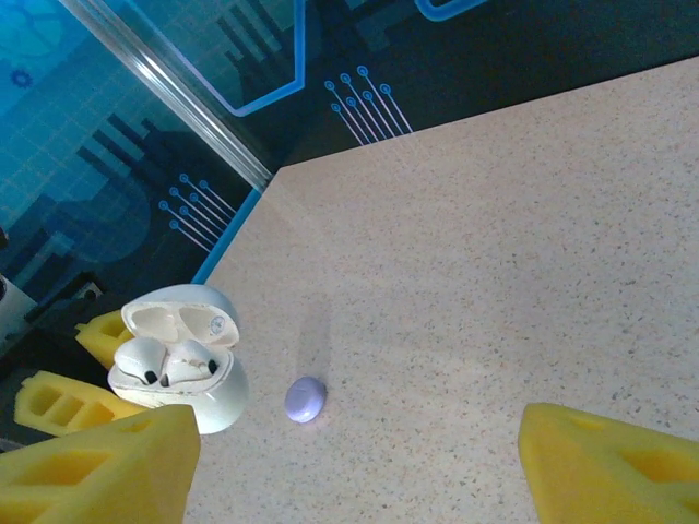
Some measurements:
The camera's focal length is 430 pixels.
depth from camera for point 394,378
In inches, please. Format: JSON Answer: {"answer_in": 16.7}
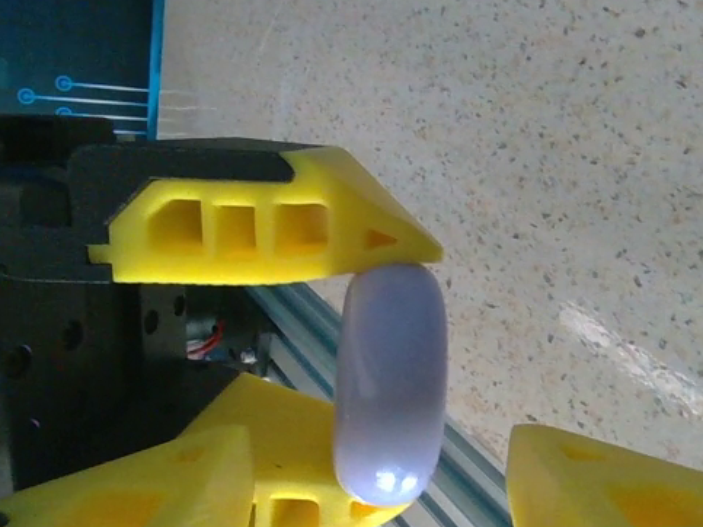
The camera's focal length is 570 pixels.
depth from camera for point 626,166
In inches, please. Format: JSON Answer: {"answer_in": 7.8}
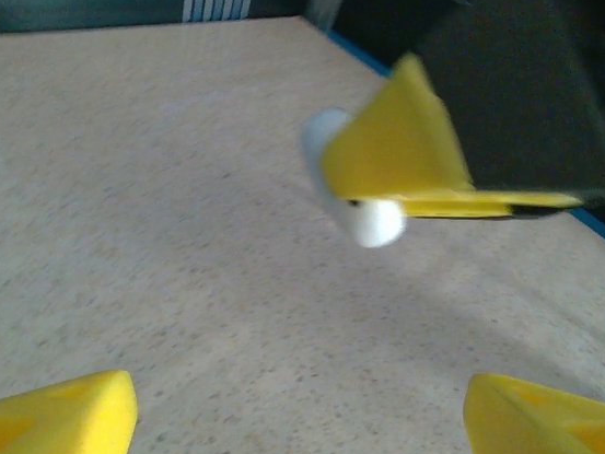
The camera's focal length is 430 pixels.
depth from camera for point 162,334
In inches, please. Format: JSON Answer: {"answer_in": 11.1}
